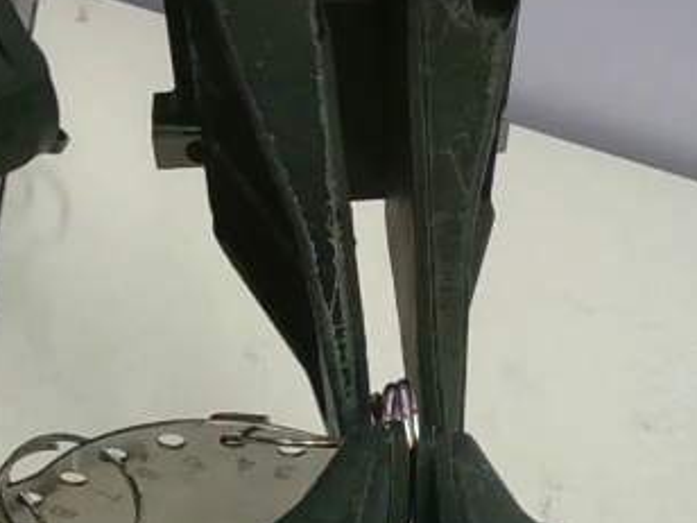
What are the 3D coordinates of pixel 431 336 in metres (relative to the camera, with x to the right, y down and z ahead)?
(0.014, 0.012, 0.161)

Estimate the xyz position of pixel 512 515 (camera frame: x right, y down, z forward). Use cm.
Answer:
(1.8, 2.7, 10.3)

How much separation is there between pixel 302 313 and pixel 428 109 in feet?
0.160

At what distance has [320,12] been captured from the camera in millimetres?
169

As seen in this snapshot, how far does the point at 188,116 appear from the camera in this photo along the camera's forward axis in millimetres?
216

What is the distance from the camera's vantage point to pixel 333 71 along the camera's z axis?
0.553ft

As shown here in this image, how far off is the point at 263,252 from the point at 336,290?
1.67 inches

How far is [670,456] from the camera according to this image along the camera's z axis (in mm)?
630

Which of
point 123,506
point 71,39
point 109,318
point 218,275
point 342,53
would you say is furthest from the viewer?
point 71,39

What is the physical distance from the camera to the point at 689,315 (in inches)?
29.31

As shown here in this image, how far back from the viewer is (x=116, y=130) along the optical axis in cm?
62.1

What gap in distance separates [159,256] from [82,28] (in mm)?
195

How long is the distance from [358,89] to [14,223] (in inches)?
15.64

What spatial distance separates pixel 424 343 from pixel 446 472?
4.4cm

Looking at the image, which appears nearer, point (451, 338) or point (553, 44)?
point (451, 338)

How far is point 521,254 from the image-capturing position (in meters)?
0.705

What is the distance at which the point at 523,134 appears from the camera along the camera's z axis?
2.653 ft

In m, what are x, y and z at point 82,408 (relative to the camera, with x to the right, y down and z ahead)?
(-0.127, 0.072, 0.482)

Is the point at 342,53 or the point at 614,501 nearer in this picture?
the point at 342,53

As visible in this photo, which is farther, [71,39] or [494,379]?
[71,39]

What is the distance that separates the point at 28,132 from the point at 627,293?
1.528ft

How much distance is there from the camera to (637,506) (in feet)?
1.930

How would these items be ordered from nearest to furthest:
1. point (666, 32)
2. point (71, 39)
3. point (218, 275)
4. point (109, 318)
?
1. point (109, 318)
2. point (218, 275)
3. point (71, 39)
4. point (666, 32)
